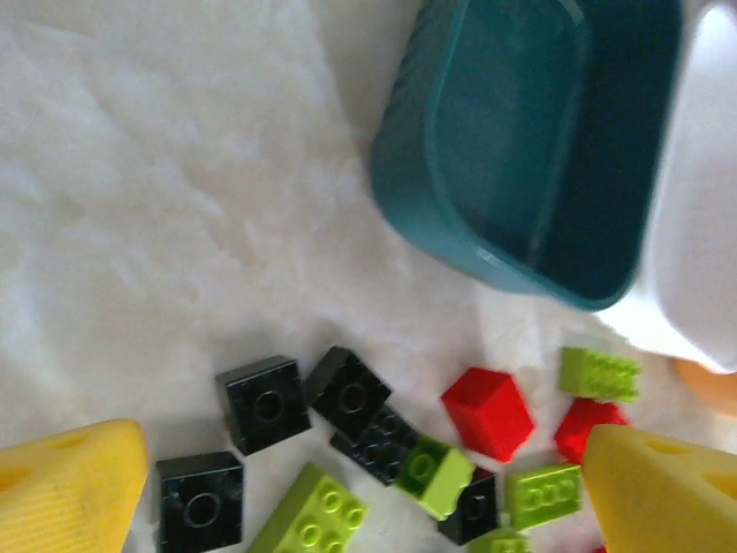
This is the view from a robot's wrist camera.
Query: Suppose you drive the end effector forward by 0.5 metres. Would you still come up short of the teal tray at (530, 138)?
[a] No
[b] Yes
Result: a
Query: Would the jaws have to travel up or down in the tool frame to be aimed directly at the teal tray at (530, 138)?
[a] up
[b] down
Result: a
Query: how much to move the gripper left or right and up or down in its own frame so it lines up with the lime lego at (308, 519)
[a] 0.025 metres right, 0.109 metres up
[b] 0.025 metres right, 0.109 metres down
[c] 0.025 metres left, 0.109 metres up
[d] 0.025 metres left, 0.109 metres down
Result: d
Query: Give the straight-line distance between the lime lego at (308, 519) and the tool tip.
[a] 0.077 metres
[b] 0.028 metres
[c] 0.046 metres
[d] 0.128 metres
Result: d
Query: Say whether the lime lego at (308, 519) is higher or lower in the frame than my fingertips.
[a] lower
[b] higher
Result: a
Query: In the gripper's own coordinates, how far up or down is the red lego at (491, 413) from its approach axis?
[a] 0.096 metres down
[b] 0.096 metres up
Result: a
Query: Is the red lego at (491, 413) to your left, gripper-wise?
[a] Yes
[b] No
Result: b
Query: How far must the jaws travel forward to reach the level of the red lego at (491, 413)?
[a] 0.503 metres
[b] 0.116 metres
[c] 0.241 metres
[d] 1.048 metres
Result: b
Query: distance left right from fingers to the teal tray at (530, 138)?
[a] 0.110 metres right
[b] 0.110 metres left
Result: a
